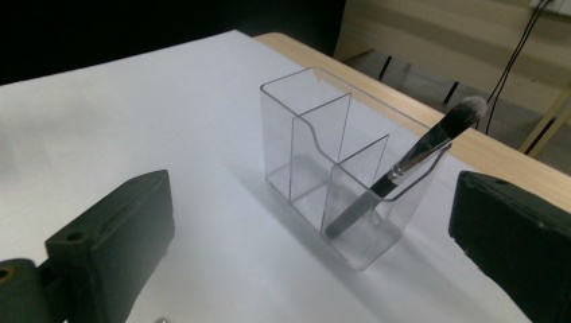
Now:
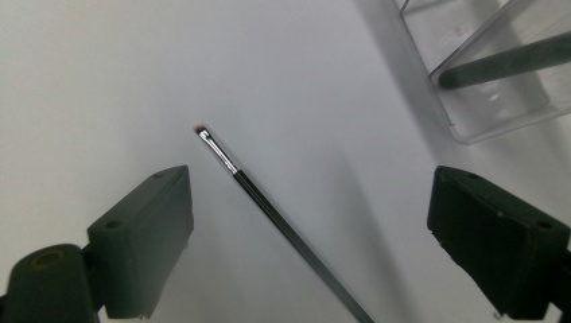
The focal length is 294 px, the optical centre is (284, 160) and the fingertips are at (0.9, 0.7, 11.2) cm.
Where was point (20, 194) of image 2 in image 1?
out of view
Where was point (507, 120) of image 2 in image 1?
[377, 243]
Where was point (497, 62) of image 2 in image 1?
[352, 211]
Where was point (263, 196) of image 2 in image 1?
out of view
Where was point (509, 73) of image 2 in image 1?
[360, 215]
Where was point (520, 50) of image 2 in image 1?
[359, 199]
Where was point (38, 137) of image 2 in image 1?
out of view
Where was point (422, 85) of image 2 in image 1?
[318, 241]
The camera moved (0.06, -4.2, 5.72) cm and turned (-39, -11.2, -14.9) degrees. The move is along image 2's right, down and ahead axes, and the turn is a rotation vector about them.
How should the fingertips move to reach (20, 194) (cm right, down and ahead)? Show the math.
Same point in image 1: out of view, so can't triangulate
Depth by eye ~ 16.5 cm
Right of the camera ~ -15.0 cm
Down from the camera ~ 1.9 cm
Offset = (right, down, depth) - fingertips = (-15.0, 1.9, 16.5) - (0.9, 0.7, 11.2) = (-15.9, 1.2, 5.3) cm
Is that point where the fingertips would close? no
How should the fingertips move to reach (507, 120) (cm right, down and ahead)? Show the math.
Same point in image 1: (377, 243)
Lens distortion: small
Corrected for the turn = (377, 243) rotated by (39, 11.2, 14.9) degrees = (449, 67)
Parallax in x = 449 - 507 = -58 px
Pixels from centre = 449 - 284 = 165 px
Depth = (focal length * move right - pixels from centre * move ahead) / parallax = (294 * 0.06 - 165 * 5.72) / (-58) = (17.64 - 943.8) / (-58) = -926.16 / (-58) = 16.0 cm
Right of the camera = (x - centre x) * depth / focal length = (507 - 284) * 16.0 / 294 = 12.1 cm
Down from the camera = (y - centre y) * depth / focal length = (120 - 160) * 16.0 / 294 = -2.2 cm
Offset = (right, down, depth) - fingertips = (12.1, -2.2, 16.0) - (0.9, 0.7, 11.2) = (11.2, -2.9, 4.8) cm
Is that point where the fingertips would close? no
